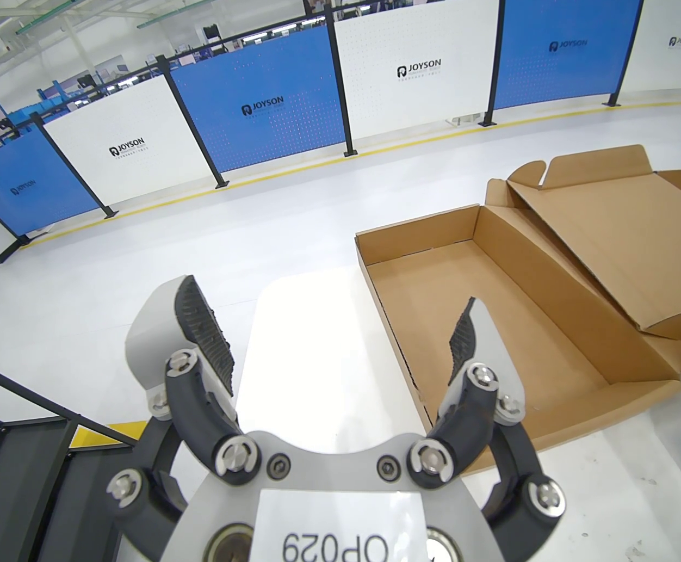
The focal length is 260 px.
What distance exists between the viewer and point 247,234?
1858 millimetres

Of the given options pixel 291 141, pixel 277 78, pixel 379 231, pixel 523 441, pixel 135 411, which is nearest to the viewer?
pixel 523 441

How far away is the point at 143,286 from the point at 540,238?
2013 mm

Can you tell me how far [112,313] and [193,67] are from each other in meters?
2.085

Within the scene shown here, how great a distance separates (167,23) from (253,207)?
108.45 inches

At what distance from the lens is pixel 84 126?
2052mm

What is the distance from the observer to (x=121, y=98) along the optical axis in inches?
79.81

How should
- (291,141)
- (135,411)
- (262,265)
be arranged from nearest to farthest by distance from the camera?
(135,411) → (262,265) → (291,141)

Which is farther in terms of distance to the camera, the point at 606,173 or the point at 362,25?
the point at 362,25

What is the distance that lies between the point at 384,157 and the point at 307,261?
1477 millimetres

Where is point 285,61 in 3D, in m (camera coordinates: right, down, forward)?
(-0.457, -1.848, 2.105)

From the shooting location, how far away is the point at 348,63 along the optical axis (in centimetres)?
212.5

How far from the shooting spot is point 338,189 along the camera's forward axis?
2.126 m

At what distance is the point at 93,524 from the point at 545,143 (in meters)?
3.391

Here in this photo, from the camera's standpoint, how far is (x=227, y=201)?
7.557 ft

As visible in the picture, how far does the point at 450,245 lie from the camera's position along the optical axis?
1.480 ft

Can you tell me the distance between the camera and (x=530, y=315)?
1.099 ft

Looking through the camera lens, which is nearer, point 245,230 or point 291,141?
point 245,230

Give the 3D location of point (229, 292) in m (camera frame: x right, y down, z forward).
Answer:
(-0.645, 0.066, 1.470)

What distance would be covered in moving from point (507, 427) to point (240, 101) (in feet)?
9.495

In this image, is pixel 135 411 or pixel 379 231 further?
pixel 135 411

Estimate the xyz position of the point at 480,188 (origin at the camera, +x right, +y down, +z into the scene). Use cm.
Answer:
(96.2, -63.8, 180.7)

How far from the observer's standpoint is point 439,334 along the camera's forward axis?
33.0cm
